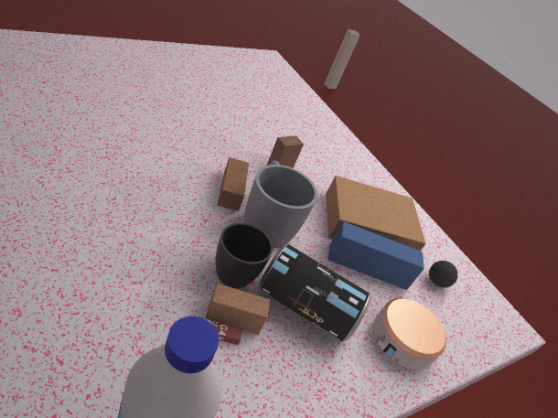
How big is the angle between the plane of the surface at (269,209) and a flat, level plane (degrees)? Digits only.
89
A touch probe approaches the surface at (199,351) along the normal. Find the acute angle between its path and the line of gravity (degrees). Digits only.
0
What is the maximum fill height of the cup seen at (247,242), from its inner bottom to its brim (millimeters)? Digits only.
53
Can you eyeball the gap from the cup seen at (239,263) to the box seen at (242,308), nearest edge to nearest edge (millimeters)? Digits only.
20
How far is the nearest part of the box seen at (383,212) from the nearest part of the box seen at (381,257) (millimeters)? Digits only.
11
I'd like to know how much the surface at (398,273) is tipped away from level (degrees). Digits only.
90
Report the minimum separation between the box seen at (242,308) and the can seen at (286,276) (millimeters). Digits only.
16
